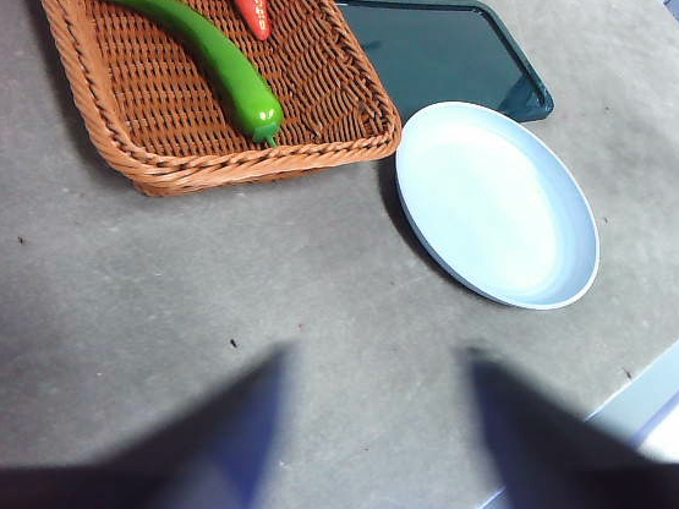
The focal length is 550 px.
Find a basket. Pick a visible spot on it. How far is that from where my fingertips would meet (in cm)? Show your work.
Where the fingertips would meet: at (378, 358), depth ≈ 13.3 cm
Basket: at (126, 154), depth ≈ 27.6 cm
Ahead = object depth - fingertip depth = 27.6 - 13.3 = 14.3 cm
Right of the fingertips ≈ -12.4 cm
Down from the fingertips ≈ -7.2 cm
Distance = √(ahead² + right² + down²) = √(14.3² + (-12.4)² + (-7.2)²) = 20.3 cm
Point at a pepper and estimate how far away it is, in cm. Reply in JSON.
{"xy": [200, 44], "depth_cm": 37.2}
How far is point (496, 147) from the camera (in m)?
0.51
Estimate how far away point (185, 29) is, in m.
0.38
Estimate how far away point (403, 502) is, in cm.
32.0
